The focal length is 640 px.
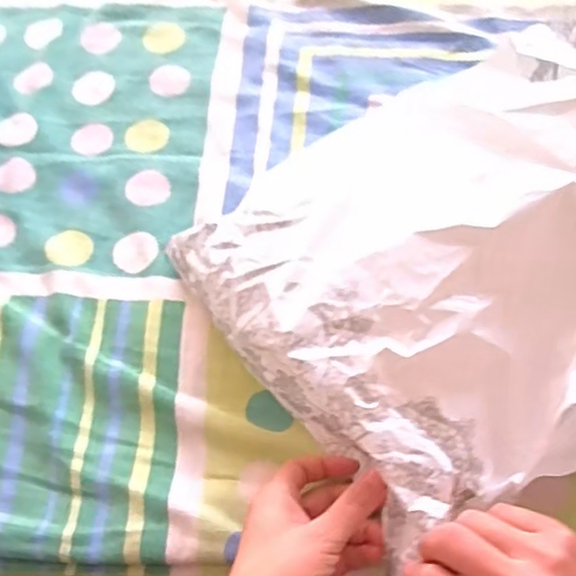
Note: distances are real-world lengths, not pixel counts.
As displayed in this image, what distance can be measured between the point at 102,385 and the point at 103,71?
0.312 meters

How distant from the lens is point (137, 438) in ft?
1.537

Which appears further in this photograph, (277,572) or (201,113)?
(201,113)

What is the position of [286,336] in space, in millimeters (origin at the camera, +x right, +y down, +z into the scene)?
(1, 30, 388)

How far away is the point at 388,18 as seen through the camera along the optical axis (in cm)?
64.0

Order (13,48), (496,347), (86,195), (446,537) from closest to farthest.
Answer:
(446,537) < (496,347) < (86,195) < (13,48)

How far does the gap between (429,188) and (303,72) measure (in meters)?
0.257

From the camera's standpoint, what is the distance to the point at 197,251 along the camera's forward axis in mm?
495

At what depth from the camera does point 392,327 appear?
364 mm

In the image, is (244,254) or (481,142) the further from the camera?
(244,254)

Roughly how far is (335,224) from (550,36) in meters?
0.218

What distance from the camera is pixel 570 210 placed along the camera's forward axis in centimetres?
34.6

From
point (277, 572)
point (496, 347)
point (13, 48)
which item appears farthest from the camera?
point (13, 48)

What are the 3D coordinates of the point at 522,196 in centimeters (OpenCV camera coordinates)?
(13.1, -5.0, 35.7)

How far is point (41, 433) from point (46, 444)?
0.010 m

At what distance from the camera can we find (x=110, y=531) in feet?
1.409

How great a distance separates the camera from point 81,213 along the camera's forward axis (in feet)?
1.939

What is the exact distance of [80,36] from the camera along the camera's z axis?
706 mm

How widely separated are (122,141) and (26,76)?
0.411 feet

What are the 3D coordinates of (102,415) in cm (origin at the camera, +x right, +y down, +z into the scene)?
(-12.6, 9.4, 48.2)

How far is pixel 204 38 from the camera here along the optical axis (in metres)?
0.668

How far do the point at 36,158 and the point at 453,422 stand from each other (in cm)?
44.8

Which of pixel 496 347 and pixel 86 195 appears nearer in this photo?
pixel 496 347
